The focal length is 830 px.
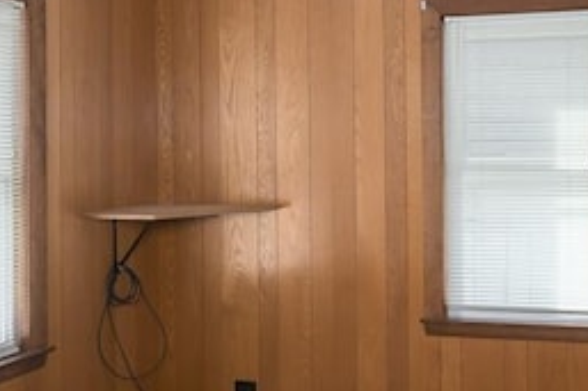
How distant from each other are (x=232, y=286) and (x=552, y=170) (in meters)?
1.70

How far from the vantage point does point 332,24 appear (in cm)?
402

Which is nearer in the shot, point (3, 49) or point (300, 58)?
point (3, 49)

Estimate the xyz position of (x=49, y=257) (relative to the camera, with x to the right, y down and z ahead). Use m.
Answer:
(-1.01, 0.25, 3.66)

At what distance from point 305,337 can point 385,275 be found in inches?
20.3

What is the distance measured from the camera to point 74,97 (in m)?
3.80

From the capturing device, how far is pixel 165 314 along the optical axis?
14.5 feet

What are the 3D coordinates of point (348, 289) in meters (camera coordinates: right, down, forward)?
(0.28, 0.45, 4.06)

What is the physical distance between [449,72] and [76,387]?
220 cm

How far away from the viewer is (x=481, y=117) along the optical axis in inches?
149

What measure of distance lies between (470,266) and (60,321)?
1.84m

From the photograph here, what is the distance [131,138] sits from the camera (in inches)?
166

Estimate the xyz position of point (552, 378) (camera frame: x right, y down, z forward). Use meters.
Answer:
(1.17, 0.83, 3.70)

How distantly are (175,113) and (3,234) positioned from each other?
1.19 m

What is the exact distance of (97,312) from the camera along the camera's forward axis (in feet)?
13.1

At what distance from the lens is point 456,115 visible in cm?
385

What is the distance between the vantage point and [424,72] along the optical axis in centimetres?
383

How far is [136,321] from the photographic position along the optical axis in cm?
430

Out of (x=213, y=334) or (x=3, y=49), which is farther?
(x=213, y=334)

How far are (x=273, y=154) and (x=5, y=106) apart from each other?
127cm
